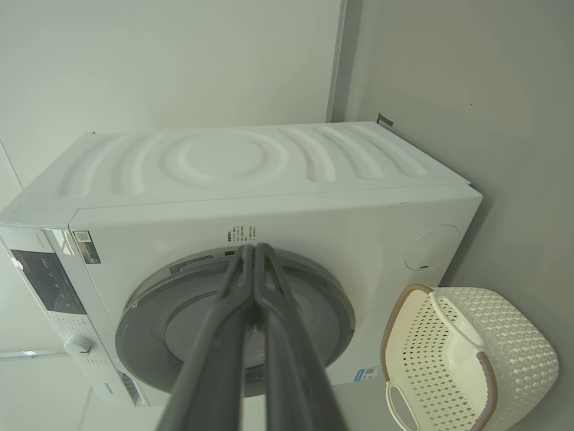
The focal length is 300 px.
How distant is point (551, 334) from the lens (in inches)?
18.62

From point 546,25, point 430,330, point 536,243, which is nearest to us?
point 546,25

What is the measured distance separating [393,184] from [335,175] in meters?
0.096

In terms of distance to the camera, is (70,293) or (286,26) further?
(286,26)

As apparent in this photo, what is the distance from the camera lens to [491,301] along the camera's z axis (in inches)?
19.69

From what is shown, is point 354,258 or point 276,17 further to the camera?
point 276,17

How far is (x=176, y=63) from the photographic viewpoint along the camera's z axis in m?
0.884

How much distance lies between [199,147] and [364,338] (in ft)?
1.908

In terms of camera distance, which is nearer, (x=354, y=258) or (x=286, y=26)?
(x=354, y=258)

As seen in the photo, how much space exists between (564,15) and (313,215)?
0.423 m

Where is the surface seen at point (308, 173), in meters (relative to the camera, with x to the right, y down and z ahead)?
(0.038, -0.073, 0.530)

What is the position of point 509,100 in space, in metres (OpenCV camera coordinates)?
(0.363, -0.188, 0.508)

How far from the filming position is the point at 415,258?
59.7 cm

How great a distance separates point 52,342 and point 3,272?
43.5cm

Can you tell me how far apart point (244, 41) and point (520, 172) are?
0.791 m

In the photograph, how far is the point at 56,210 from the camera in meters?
0.400

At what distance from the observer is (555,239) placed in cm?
46.6

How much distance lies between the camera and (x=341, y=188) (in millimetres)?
497

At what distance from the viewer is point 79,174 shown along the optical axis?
1.593 ft

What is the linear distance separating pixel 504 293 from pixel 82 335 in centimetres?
74.8

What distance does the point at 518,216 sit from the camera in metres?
0.526

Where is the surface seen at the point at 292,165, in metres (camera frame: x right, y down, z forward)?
(0.009, -0.091, 0.545)

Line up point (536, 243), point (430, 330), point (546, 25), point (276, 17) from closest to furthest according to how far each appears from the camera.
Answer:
1. point (546, 25)
2. point (536, 243)
3. point (430, 330)
4. point (276, 17)
